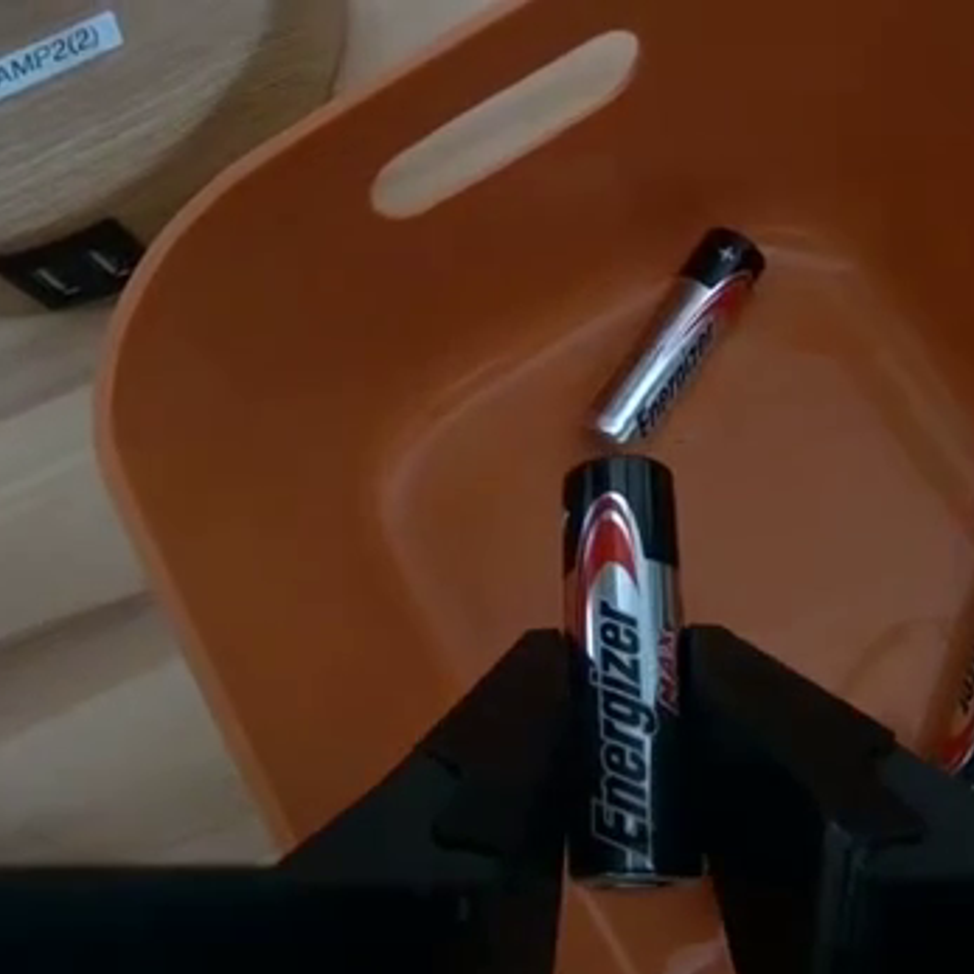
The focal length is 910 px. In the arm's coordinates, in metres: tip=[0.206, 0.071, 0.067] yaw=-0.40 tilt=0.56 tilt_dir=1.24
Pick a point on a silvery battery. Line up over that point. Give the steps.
Silvery battery: at (725, 268)
Going straight down, the gripper lands at: (611, 672)
Offset right in the picture: about 0.027 m
Offset up in the picture: about 0.081 m
Picture right, in the arm's axes = (cos(yaw), sin(yaw)) = (cos(-0.40), sin(-0.40)) = (0.921, -0.389)
Picture up, in the arm's axes = (-sin(yaw), cos(yaw)) = (0.389, 0.921)
Move = offset right * picture right + offset up * picture up = 0.027 * (0.921, -0.389) + 0.081 * (0.389, 0.921) = (0.056, 0.064) m
Goal = tip + move = (0.206, 0.071) + (0.056, 0.064) = (0.262, 0.135) m
Length of the move = sqrt(0.056^2 + 0.064^2) = 0.085 m
Lined up already (within 0.02 m)? 0.085 >= 0.02, so no
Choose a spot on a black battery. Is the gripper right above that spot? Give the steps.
Black battery: at (630, 837)
Going straight down, the gripper lands at: (611, 672)
Offset right in the picture: about 0.002 m
Offset up in the picture: about -0.017 m
Picture right, in the arm's axes = (cos(yaw), sin(yaw)) = (cos(-0.40), sin(-0.40)) = (0.921, -0.389)
Picture up, in the arm's axes = (-sin(yaw), cos(yaw)) = (0.389, 0.921)
Move = offset right * picture right + offset up * picture up = 0.002 * (0.921, -0.389) + (-0.017) * (0.389, 0.921) = (-0.005, -0.016) m
Goal = tip + move = (0.206, 0.071) + (-0.005, -0.016) = (0.201, 0.055) m
Length of the move = sqrt((-0.005)^2 + (-0.016)^2) = 0.017 m
Lined up (within 0.02 m)? 0.017 < 0.02, so yes
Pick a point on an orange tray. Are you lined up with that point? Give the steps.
Orange tray: at (955, 416)
Going straight down, the gripper lands at: (611, 672)
Offset right in the picture: about 0.072 m
Offset up in the picture: about 0.052 m
Picture right, in the arm's axes = (cos(yaw), sin(yaw)) = (cos(-0.40), sin(-0.40)) = (0.921, -0.389)
Picture up, in the arm's axes = (-sin(yaw), cos(yaw)) = (0.389, 0.921)
Move = offset right * picture right + offset up * picture up = 0.072 * (0.921, -0.389) + 0.052 * (0.389, 0.921) = (0.087, 0.020) m
Goal = tip + move = (0.206, 0.071) + (0.087, 0.020) = (0.293, 0.091) m
Length of the move = sqrt(0.087^2 + 0.020^2) = 0.089 m
Lined up (within 0.02 m)? 0.089 >= 0.02, so no
